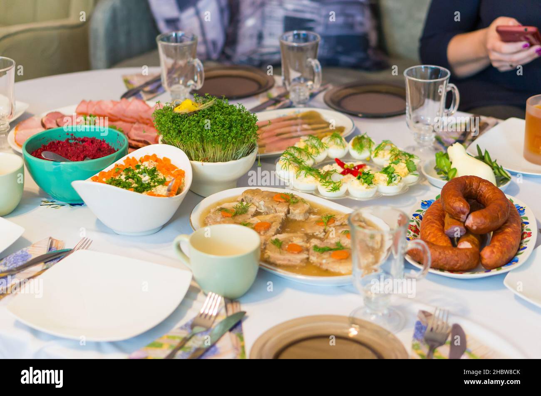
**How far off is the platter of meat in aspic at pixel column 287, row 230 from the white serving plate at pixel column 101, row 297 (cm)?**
28.6 cm.

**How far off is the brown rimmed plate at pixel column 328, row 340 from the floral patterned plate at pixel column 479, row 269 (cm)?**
25.5 cm.

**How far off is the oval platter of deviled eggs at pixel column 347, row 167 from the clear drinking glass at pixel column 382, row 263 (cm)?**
32.4 cm.

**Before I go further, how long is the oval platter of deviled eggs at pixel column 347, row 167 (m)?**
0.228 m.

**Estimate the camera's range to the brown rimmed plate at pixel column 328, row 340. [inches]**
40.5 in.

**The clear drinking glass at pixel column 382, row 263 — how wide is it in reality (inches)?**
3.8 in.

